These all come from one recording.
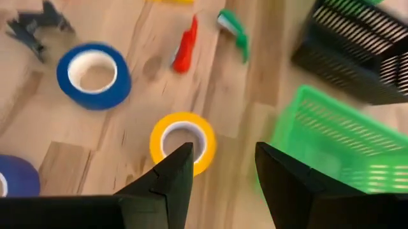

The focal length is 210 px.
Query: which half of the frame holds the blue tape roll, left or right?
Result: left
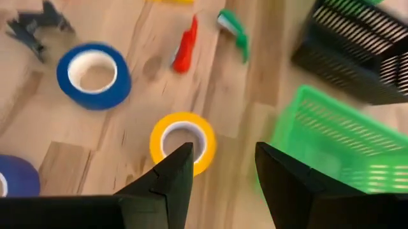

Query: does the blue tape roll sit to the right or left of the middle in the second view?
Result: left
